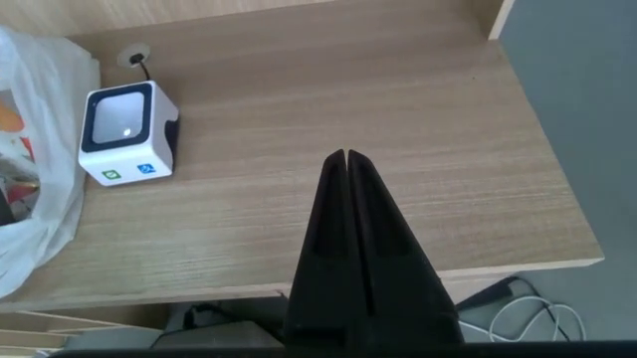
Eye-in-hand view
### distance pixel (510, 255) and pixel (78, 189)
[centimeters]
About 51.2 cm

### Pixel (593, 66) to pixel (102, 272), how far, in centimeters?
About 190.1 cm

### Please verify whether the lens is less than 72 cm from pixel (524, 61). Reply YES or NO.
NO

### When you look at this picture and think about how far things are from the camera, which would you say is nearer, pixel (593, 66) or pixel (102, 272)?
Pixel (102, 272)

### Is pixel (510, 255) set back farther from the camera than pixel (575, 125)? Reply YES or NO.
NO

